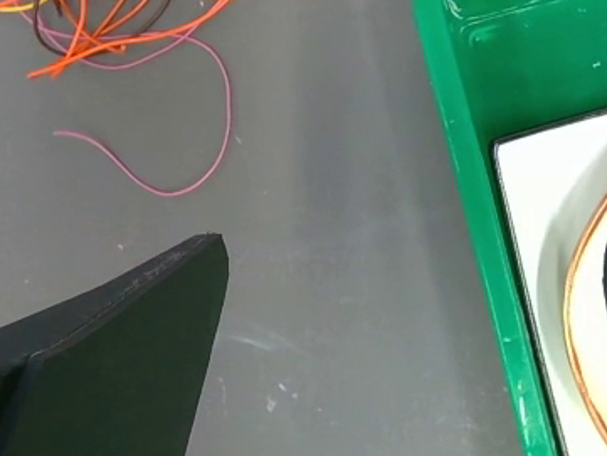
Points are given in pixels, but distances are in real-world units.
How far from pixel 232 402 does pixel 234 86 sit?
6.00 inches

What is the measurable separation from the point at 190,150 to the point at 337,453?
16.1 centimetres

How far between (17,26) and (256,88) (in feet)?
0.422

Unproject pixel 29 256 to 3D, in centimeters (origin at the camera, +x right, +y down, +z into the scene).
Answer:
(-13.5, 1.3, 35.5)

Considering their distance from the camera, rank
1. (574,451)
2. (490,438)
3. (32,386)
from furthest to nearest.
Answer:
1. (490,438)
2. (574,451)
3. (32,386)

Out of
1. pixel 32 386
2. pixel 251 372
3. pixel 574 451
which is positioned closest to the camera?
pixel 32 386

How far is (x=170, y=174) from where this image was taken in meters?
0.331

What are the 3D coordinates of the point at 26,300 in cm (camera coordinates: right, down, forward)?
(-13.7, 3.5, 35.7)

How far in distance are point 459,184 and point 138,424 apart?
0.513ft

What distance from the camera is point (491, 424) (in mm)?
303

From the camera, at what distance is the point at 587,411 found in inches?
10.69

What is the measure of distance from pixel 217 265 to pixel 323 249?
16.6 centimetres

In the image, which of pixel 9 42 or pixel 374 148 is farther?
pixel 9 42

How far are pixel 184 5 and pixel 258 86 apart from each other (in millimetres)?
54

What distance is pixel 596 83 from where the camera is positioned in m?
0.274

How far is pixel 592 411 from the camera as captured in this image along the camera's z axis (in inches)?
9.94

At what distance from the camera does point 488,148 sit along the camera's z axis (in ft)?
0.945

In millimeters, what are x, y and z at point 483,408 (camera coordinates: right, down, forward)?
(83, 83, 303)

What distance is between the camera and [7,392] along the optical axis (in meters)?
0.080

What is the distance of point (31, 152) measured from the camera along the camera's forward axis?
1.146ft

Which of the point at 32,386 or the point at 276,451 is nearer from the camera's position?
the point at 32,386

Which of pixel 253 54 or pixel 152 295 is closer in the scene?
pixel 152 295

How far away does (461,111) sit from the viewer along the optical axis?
0.763ft
